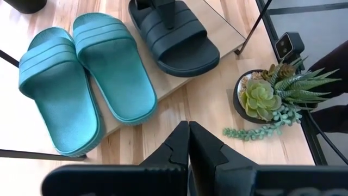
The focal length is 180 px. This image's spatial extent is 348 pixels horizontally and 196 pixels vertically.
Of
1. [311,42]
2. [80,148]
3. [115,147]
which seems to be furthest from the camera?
[311,42]

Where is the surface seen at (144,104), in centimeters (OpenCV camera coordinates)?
(-5.1, 0.8, 28.7)

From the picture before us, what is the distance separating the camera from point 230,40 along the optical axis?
1.173 feet

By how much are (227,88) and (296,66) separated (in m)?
0.129

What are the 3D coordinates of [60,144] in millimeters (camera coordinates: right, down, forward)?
(-172, 66, 261)

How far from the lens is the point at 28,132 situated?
0.347 meters

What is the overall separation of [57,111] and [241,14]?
469 mm

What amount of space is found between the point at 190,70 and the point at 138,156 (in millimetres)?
190

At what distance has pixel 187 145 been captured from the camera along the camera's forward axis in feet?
0.240

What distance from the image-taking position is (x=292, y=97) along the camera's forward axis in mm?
303

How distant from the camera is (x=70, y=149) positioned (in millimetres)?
256

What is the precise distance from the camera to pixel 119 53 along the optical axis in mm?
312

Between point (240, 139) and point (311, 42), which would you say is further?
point (311, 42)

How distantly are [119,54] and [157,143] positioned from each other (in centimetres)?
17.8

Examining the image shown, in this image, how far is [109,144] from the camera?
1.112 feet

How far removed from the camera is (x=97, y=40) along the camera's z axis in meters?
0.289

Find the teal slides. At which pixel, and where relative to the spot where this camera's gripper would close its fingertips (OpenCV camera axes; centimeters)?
(81, 82), offset (-16.8, -4.9, 18.6)

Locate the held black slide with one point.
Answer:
[177,38]

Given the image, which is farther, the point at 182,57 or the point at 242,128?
the point at 242,128
